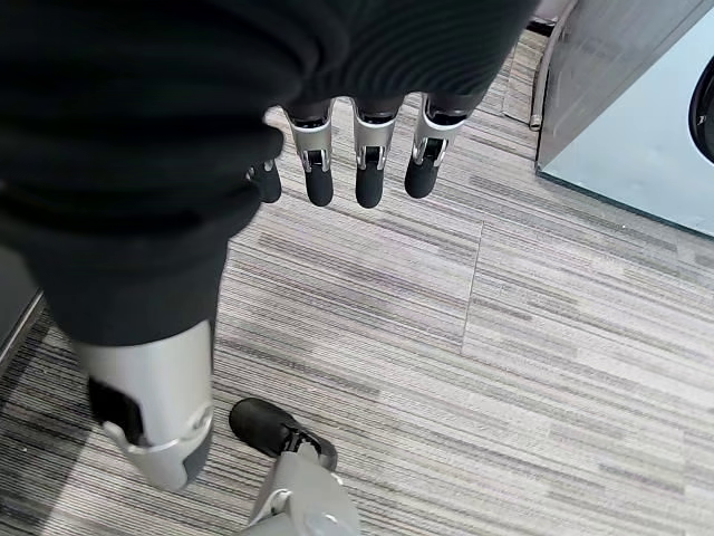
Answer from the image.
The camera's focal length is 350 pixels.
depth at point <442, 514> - 54.0 cm
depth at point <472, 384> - 61.4 cm
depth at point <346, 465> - 54.3 cm
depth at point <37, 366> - 51.8 cm
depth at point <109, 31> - 4.3 cm
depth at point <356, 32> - 6.7 cm
